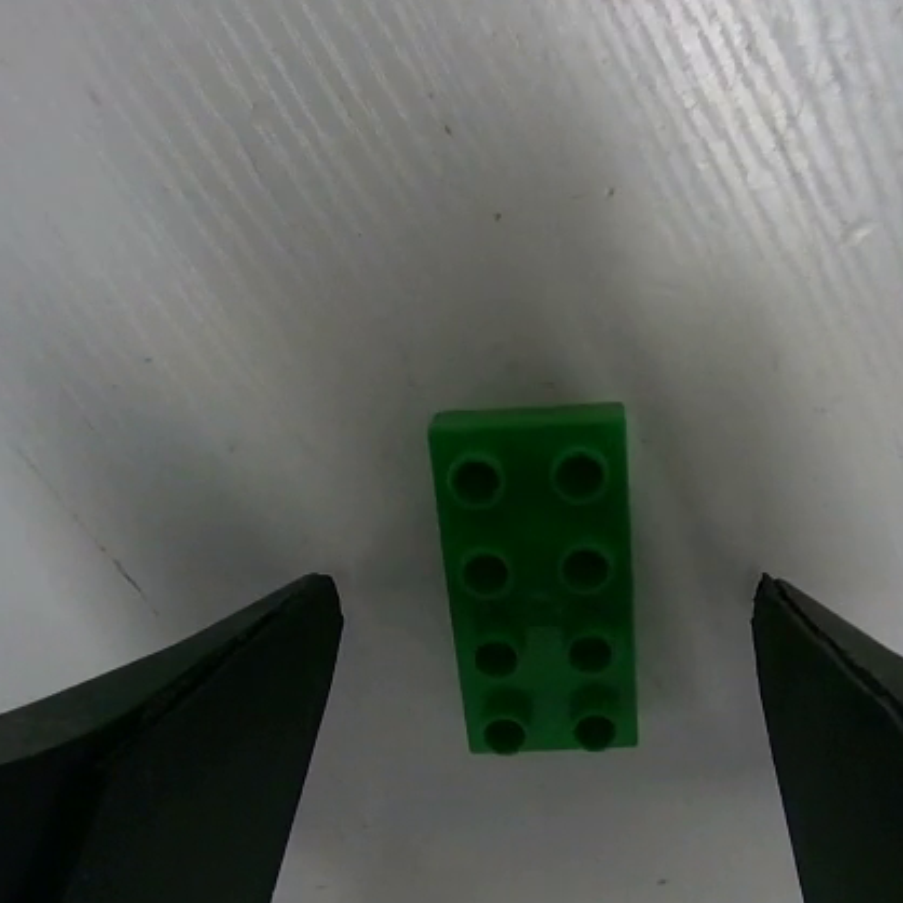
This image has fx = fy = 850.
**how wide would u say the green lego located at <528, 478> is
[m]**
0.031 meters.

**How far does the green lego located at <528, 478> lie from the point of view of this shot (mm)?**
135 millimeters.

